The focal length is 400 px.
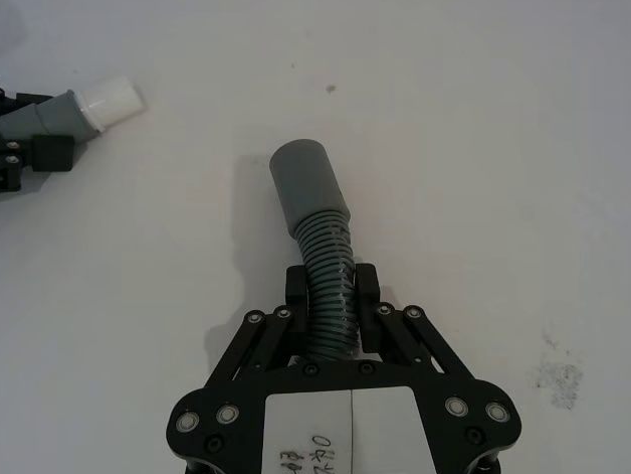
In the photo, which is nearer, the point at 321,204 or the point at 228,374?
the point at 228,374

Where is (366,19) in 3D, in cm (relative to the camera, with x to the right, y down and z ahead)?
(2.9, -12.4, 22.3)

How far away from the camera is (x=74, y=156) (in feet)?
0.710

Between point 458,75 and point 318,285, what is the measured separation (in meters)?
0.134

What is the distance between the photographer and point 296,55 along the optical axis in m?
0.219

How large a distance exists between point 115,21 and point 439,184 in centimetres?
22.2

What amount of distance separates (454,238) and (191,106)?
0.507ft

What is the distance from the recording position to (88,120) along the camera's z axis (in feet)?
0.689

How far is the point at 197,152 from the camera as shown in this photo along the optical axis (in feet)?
0.684

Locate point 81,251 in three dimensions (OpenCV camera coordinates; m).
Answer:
(-0.116, 0.007, 0.195)

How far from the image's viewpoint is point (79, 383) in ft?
0.565

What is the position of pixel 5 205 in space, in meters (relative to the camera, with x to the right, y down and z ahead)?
(-0.164, -0.016, 0.207)

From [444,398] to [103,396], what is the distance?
0.144 metres

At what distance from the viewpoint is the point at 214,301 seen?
18.1 cm

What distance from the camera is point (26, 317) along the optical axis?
0.184 m

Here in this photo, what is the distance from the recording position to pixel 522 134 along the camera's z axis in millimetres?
192

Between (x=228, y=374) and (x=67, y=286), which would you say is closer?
(x=228, y=374)

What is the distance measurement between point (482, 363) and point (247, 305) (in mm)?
104

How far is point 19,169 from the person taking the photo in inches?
7.65

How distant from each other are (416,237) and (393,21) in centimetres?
12.8
